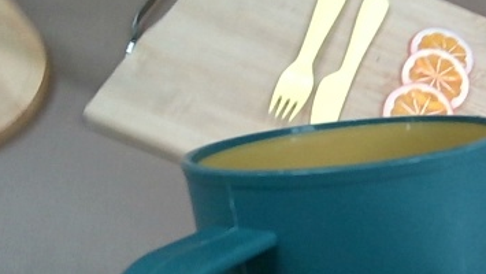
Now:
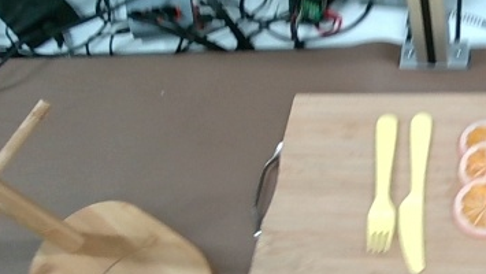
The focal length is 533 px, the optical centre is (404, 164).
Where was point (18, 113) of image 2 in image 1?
out of view
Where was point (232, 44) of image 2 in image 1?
out of view
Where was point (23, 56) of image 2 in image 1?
out of view
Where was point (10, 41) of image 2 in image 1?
out of view
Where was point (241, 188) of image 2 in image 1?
out of view
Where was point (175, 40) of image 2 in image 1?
out of view
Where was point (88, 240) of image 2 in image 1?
out of view
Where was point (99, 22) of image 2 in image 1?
out of view
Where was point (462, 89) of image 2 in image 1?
out of view
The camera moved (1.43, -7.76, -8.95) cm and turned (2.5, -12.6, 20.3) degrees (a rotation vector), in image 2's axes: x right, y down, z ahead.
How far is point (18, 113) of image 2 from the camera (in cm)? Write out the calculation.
Same point in image 1: out of view, so can't triangulate
Depth ~ 67.9 cm
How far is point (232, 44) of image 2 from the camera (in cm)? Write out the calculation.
Same point in image 1: out of view, so can't triangulate
Depth ~ 69.5 cm
